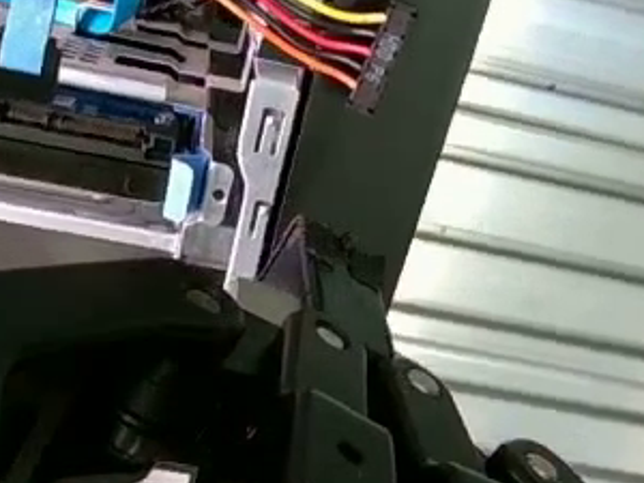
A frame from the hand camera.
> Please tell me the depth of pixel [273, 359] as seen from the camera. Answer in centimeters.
Maybe 11.9 cm.
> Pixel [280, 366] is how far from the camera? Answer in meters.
I'd say 0.116 m.
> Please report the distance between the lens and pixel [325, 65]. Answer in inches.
That's 7.9 in.
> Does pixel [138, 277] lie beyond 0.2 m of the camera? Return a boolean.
false
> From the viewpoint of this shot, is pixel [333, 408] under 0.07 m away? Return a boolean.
false
